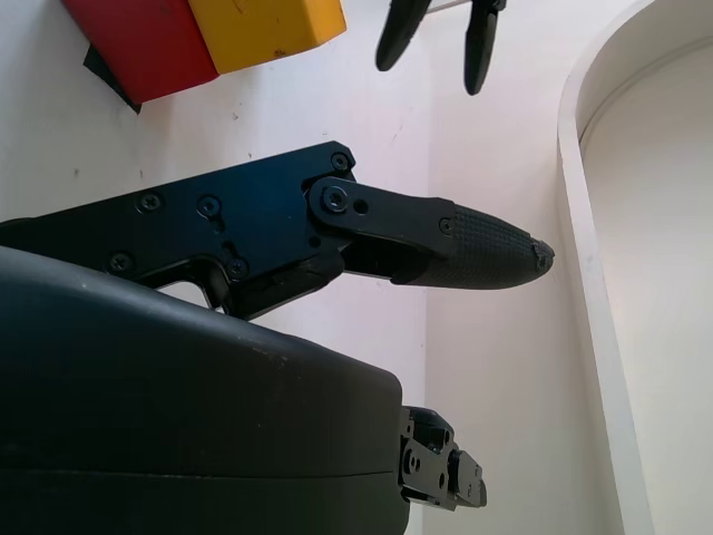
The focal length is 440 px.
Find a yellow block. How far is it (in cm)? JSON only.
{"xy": [267, 25], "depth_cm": 16.2}
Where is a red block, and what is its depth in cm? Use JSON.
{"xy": [140, 46], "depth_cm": 17.3}
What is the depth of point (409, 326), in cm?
53.7
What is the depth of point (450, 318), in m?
0.741
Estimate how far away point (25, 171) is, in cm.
15.1
